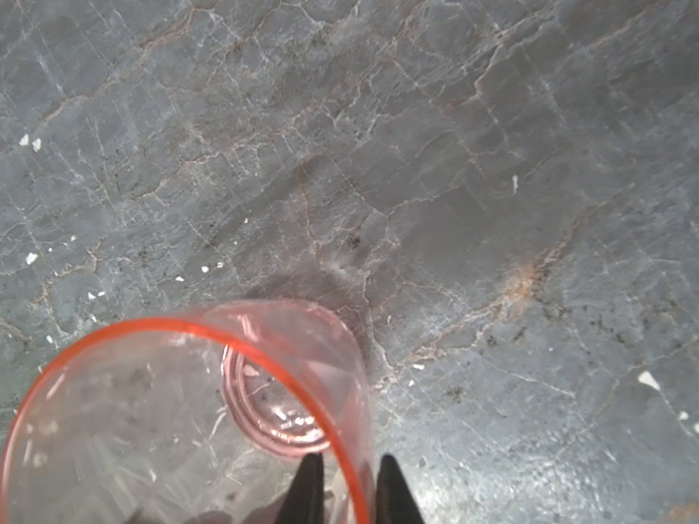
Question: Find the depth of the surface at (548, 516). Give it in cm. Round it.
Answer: 16 centimeters

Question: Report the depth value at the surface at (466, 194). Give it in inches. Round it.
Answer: 6 inches

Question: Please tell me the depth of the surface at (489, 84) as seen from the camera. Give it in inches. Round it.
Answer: 6 inches

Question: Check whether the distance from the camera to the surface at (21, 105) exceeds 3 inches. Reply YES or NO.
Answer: YES

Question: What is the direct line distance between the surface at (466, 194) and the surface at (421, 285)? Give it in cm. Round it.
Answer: 4 centimeters

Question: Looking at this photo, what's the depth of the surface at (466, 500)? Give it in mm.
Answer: 161 millimeters

